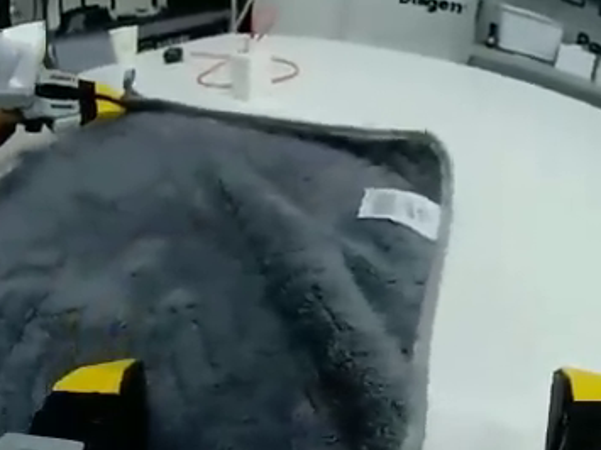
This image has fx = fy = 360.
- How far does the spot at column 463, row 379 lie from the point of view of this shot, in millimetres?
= 141
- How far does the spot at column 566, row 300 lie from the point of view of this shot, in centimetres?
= 17.4
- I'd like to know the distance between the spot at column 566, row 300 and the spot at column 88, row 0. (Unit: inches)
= 227.7
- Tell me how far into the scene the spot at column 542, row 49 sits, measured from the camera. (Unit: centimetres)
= 152.5
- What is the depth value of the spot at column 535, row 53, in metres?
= 1.558
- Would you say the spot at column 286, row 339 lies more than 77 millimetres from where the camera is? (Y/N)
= Y
